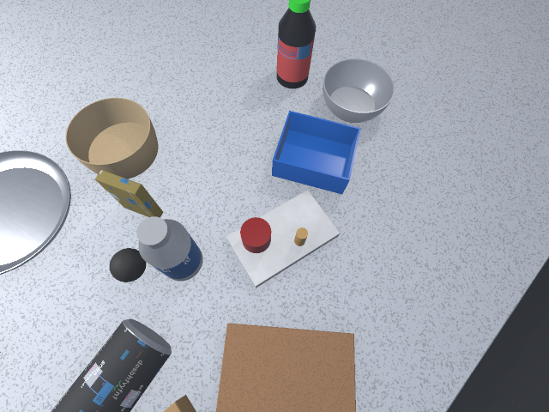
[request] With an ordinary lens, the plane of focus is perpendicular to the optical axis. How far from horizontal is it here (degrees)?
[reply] 24
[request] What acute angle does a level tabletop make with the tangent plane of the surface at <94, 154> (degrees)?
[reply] 0
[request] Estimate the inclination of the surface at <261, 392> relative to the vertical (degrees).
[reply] 90
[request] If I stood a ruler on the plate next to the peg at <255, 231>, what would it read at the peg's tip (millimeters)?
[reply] 31
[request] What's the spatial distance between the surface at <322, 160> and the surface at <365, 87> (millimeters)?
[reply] 164
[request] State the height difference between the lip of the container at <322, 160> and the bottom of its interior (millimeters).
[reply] 42
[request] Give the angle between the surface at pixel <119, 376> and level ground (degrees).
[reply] 19
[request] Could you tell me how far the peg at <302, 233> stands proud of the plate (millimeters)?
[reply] 33
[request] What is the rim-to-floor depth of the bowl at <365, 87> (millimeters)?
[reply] 43
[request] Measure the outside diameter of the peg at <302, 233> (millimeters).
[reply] 15
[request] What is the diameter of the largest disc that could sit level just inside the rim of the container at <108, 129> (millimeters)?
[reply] 113
